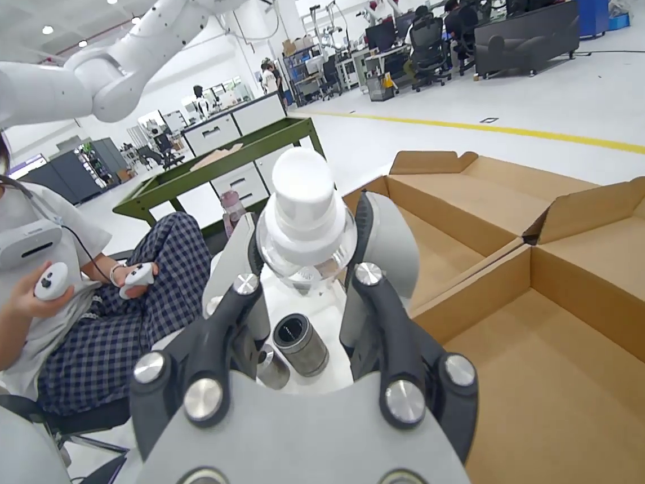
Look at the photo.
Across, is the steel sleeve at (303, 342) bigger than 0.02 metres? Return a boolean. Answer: True
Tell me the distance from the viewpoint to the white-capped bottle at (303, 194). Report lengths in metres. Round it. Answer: 0.08 metres
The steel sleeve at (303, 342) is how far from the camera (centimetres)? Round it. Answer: 32 centimetres
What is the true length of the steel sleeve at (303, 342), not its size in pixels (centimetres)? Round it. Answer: 9 centimetres
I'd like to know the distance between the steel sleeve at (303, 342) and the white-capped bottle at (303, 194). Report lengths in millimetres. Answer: 287 millimetres
